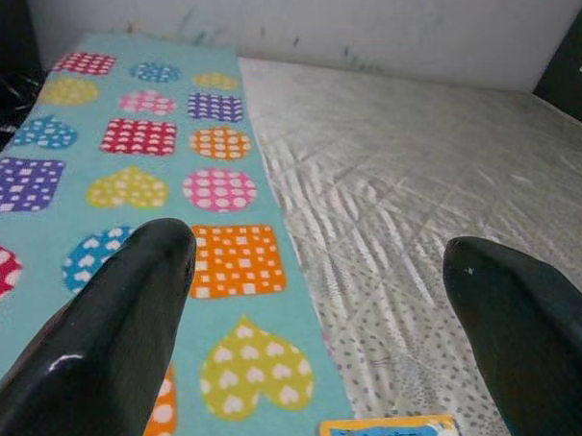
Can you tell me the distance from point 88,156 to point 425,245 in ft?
1.928

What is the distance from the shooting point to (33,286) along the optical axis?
0.454 metres

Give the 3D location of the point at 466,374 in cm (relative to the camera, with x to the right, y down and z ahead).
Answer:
(21.4, 19.1, 47.4)

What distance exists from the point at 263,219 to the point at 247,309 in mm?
180

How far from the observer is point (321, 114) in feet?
3.264

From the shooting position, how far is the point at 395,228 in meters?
0.680

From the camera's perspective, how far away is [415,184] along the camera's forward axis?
31.99 inches

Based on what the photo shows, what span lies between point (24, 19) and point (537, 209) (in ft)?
4.356

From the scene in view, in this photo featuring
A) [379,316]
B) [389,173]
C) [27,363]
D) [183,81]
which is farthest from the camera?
[183,81]

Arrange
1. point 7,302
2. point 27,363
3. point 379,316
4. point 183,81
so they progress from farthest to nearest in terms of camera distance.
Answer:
point 183,81 → point 379,316 → point 7,302 → point 27,363

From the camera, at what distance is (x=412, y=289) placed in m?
0.571

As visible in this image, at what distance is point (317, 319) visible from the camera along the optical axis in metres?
0.494

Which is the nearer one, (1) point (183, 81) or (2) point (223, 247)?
(2) point (223, 247)

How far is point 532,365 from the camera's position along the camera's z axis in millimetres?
67

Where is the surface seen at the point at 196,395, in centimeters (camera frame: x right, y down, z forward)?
(-9.5, 17.9, 39.5)

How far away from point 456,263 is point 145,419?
0.076m

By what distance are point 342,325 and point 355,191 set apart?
1.030 feet

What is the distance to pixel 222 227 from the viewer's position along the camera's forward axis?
0.596 m

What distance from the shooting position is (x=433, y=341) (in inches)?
19.83

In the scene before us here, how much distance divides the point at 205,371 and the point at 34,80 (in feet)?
2.620

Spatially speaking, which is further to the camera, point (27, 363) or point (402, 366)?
point (402, 366)

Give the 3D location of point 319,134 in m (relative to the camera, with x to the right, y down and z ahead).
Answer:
(0.068, -0.191, 0.905)
